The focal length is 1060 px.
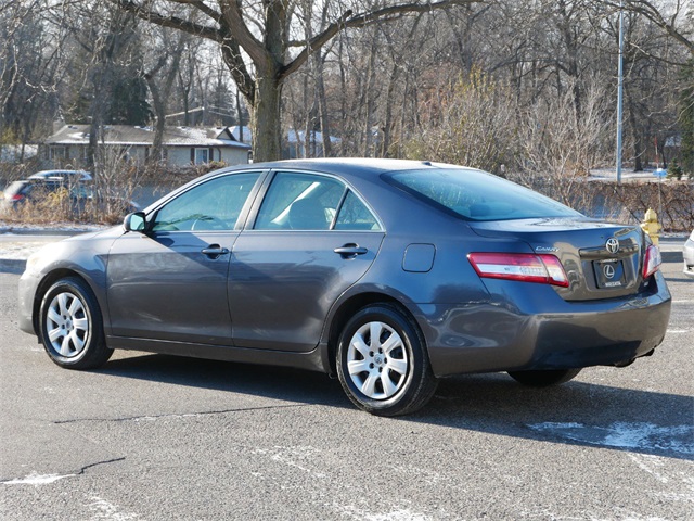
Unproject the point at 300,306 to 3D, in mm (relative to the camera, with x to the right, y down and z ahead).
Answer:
(-286, 286, 6578)

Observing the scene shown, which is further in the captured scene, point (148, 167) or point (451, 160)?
point (148, 167)

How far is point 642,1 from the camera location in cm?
2528

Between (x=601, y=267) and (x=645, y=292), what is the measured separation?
462mm

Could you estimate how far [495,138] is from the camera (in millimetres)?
24062

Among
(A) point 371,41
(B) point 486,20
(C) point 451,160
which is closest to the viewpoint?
(C) point 451,160

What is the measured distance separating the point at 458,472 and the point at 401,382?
3.78 ft

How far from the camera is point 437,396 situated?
22.6 feet

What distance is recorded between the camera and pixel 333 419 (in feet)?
20.6

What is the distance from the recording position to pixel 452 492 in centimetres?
479

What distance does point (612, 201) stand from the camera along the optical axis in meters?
24.9

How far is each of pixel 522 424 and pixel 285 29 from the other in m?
16.5

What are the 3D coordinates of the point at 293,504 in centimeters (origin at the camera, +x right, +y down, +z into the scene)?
(-23, 106, 462)

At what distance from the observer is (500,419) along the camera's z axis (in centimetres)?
627

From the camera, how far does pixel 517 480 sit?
498 cm

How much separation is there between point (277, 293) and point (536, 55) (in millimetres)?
60395

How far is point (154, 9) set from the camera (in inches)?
840

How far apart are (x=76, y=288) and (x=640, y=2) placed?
20.9 m

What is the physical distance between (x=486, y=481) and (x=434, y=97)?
3653 centimetres

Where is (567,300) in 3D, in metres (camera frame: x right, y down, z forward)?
(1.24, 0.22, 5.94)

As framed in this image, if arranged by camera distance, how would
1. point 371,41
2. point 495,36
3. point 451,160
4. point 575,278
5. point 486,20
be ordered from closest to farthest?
point 575,278
point 451,160
point 371,41
point 486,20
point 495,36

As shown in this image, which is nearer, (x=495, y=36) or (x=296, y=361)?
(x=296, y=361)

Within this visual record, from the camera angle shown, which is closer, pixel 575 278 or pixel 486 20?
pixel 575 278
